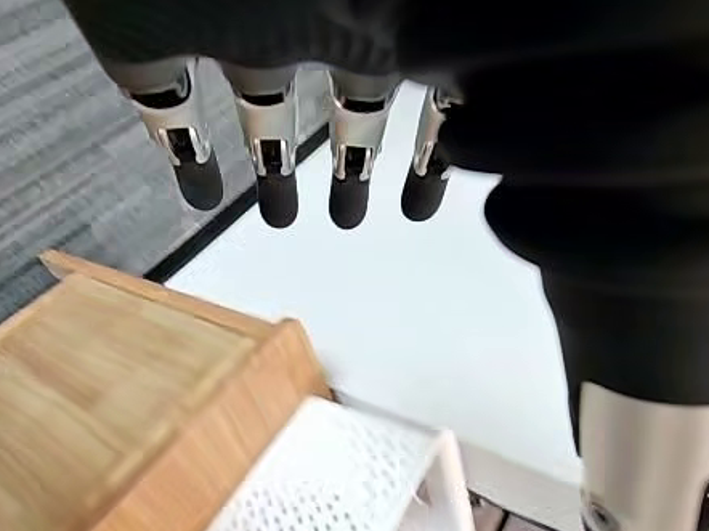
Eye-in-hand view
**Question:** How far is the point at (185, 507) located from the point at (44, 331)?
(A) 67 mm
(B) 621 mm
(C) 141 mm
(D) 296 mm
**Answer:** (D)

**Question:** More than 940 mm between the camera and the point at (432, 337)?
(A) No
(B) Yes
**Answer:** (A)

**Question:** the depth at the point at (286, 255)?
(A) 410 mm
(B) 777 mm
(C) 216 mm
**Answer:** (B)

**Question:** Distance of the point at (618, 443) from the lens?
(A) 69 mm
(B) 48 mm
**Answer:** (A)

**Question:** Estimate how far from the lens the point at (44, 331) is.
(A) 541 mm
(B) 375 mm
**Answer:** (A)

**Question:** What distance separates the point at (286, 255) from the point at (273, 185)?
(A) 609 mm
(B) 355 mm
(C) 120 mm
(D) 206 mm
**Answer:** (A)

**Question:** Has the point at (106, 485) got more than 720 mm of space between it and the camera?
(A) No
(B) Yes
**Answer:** (A)

